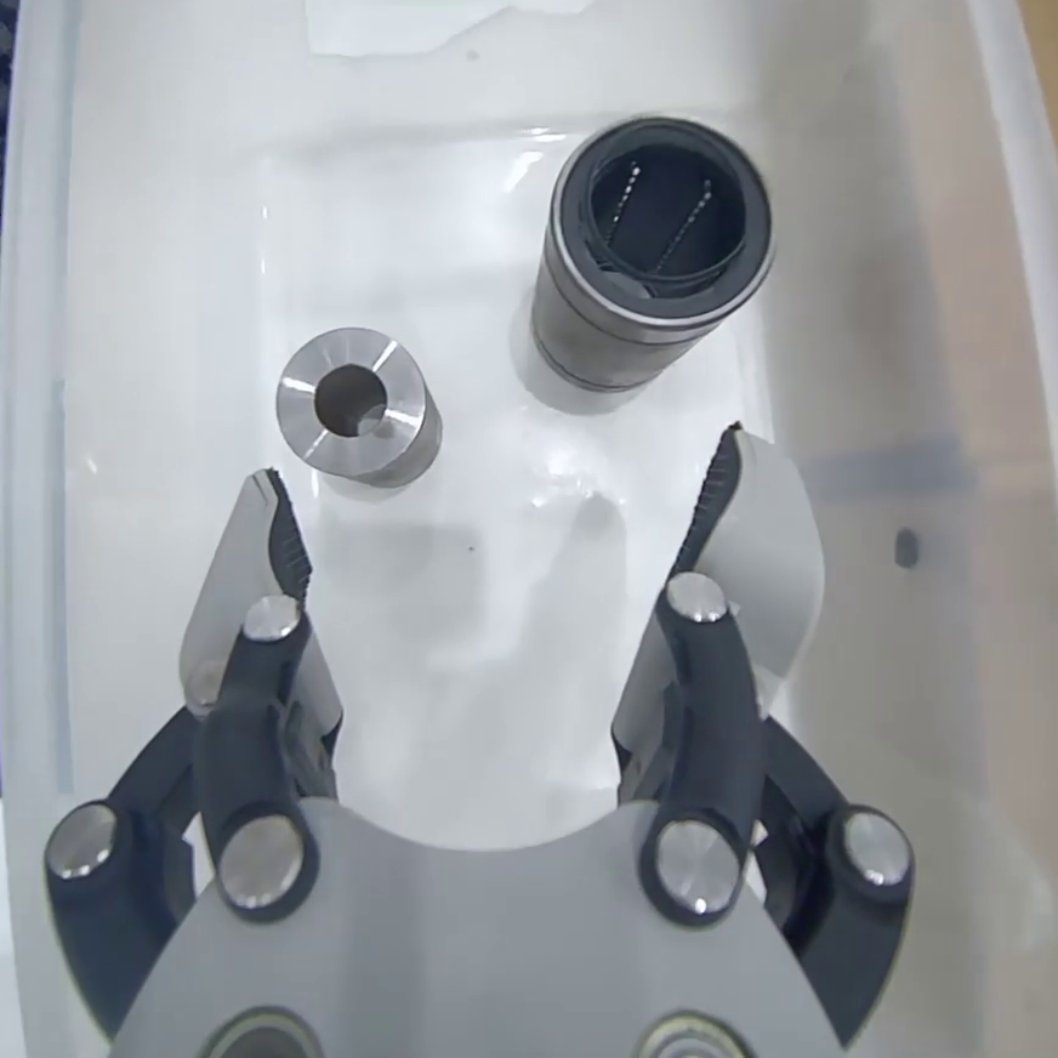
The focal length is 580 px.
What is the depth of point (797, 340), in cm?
18.0
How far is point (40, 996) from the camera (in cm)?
8.8
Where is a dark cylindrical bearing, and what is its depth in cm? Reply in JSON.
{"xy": [657, 249], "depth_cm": 15.0}
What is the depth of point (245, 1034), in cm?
4.6
